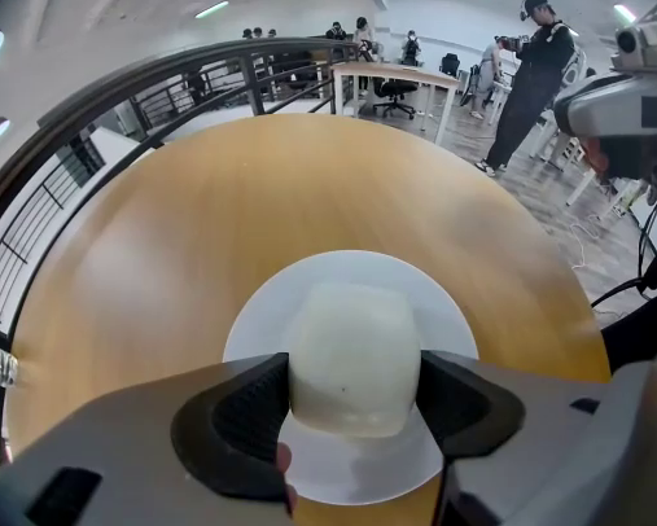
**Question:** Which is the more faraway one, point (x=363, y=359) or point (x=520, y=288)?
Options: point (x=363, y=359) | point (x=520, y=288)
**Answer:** point (x=520, y=288)

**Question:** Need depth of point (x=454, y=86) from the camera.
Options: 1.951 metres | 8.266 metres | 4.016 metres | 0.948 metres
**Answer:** 0.948 metres

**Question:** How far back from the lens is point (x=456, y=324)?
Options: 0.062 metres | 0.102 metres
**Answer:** 0.102 metres

